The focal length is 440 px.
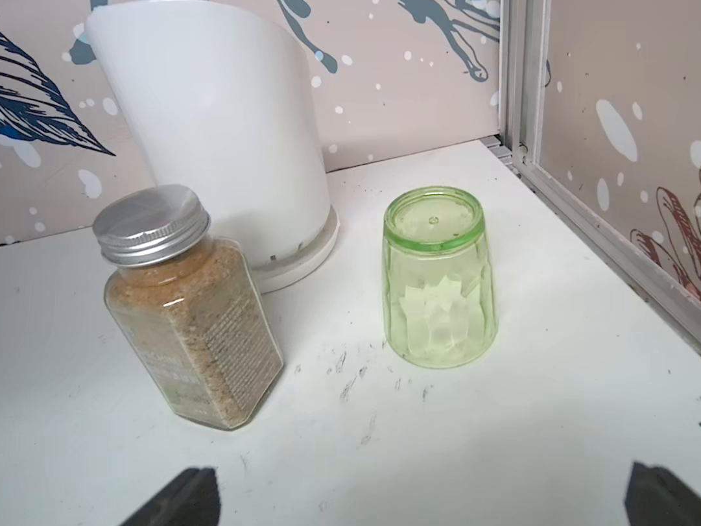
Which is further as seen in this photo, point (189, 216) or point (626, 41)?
point (626, 41)

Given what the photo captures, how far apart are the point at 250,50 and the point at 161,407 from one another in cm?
19.2

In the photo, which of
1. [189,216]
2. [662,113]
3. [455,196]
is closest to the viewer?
[189,216]

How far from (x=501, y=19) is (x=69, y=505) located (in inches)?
19.73

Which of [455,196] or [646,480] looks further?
[455,196]

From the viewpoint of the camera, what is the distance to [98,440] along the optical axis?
10.44 inches

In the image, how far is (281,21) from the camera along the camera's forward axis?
0.444m

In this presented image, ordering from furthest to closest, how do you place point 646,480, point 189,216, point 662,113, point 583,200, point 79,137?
point 79,137 → point 583,200 → point 662,113 → point 189,216 → point 646,480

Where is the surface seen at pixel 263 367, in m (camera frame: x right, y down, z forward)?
(-0.045, 0.053, 0.253)

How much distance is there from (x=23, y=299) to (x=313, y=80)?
30.8cm

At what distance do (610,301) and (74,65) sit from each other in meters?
0.496

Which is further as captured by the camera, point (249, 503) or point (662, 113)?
point (662, 113)

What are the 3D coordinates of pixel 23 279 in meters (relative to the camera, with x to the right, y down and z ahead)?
(-0.260, 0.010, 0.404)

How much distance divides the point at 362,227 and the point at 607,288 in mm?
198

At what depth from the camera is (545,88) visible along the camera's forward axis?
446 mm

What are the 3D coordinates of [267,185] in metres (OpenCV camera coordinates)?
(-0.050, -0.047, 0.288)

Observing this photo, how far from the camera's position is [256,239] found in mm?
304

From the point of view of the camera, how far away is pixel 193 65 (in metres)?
0.236

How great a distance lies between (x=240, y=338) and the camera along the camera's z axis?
232 millimetres

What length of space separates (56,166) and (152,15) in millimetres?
321

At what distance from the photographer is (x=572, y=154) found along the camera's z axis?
425 millimetres

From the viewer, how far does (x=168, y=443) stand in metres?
0.255

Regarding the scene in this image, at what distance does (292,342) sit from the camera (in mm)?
293
